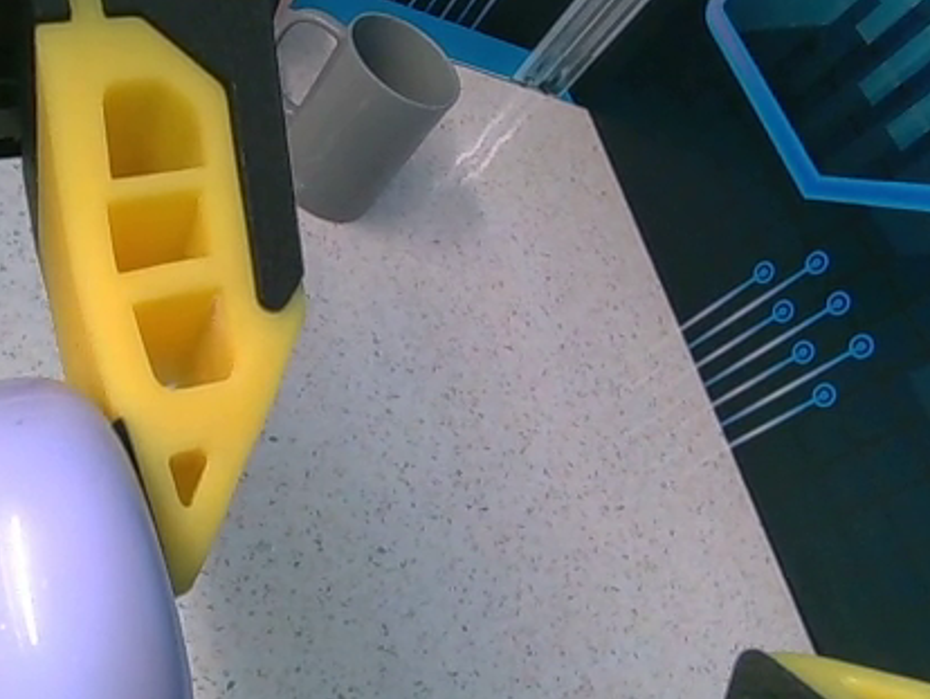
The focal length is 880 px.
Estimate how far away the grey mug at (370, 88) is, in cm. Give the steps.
Real size ≈ 10.6 cm
Endpoints: (363, 16), (382, 188)
Size in pixels = √((382 − 363)² + (188 − 16)²) = 173 px
Depth = focal length × real size / size in pixels = 880 × 10.6 / 173 = 53.9 cm
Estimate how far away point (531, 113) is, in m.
0.82
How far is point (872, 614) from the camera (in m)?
0.59
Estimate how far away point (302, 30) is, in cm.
57.0
